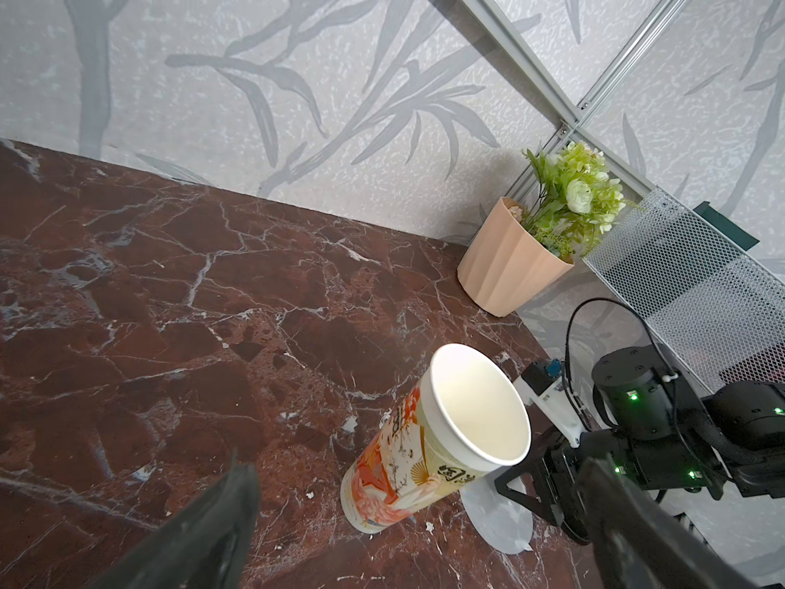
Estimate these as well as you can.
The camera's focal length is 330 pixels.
[INFO] gripper tip distance to the open white printed paper cup at (407,469): 6 in.
